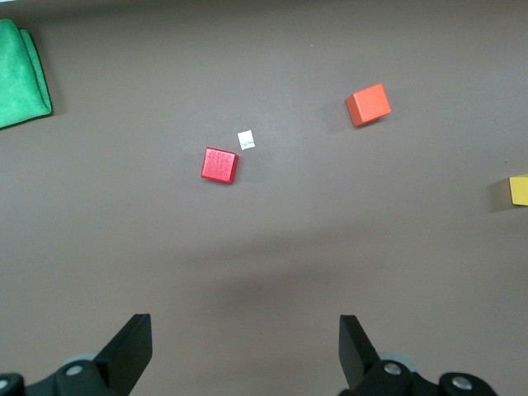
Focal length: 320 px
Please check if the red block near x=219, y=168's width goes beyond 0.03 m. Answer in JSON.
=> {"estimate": true}
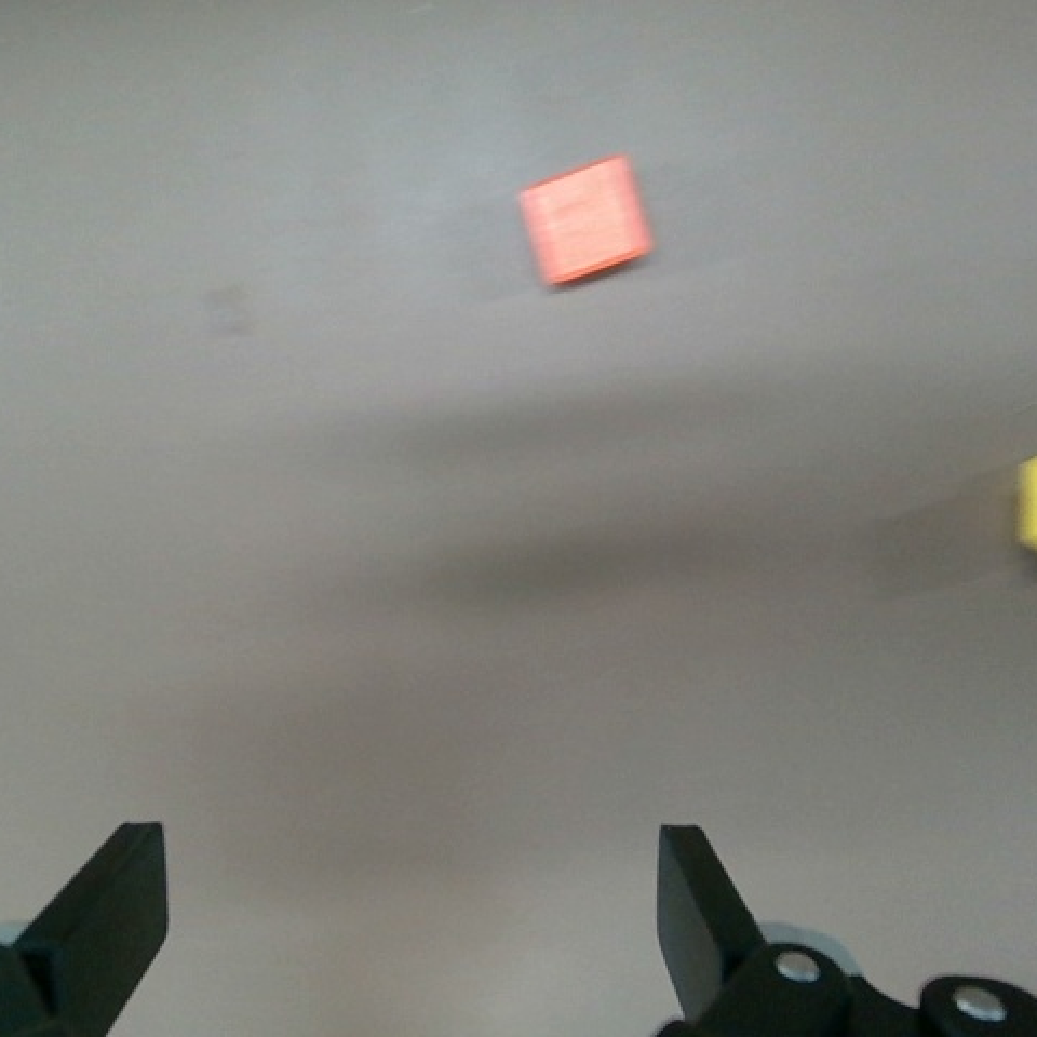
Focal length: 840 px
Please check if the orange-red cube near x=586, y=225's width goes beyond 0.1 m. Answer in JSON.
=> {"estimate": false}
